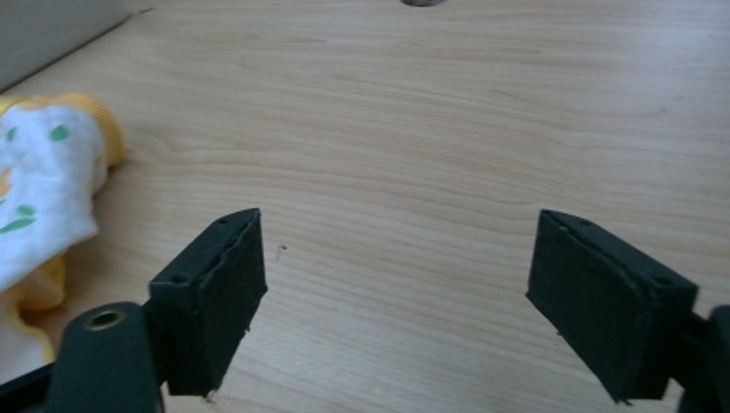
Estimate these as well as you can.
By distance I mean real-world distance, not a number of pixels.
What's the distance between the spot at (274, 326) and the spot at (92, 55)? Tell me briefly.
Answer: They're about 37.7 centimeters apart.
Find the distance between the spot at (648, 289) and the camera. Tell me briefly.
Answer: Its depth is about 6.2 centimeters.
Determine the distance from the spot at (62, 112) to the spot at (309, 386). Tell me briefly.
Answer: About 18.5 centimeters.
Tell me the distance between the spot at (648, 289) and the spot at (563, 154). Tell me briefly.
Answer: It comes to 15.4 centimeters.
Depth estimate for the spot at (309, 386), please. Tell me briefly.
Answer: Roughly 13.6 centimeters.
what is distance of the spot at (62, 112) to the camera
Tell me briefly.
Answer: Close to 19.1 centimeters.
